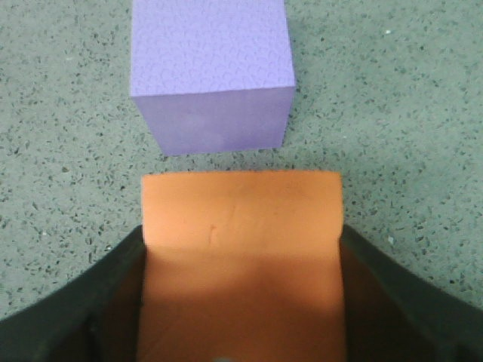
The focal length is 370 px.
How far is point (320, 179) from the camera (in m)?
0.107
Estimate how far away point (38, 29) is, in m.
0.217
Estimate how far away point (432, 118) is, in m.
0.193
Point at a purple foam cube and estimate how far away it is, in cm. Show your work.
Location: (213, 79)
Edge pixels: (130, 77), (293, 77)
Apparent size = 293 - 130 = 163 px
True size: about 5.9 cm
Distance = focal length * true size / apparent size = 370 * 5.9 / 163 = 13.4 cm
